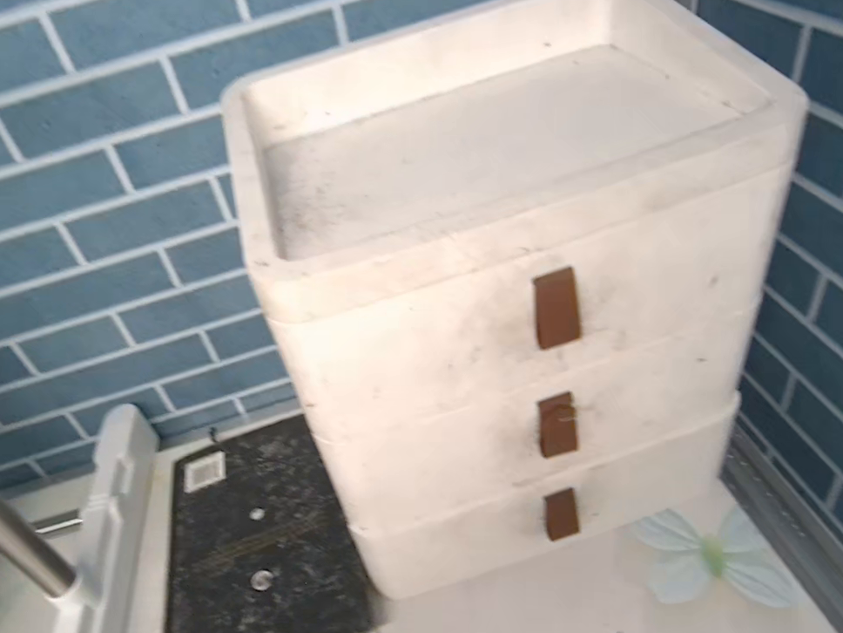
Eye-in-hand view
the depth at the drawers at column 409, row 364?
around 0.293 m
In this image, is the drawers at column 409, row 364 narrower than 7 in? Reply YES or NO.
NO
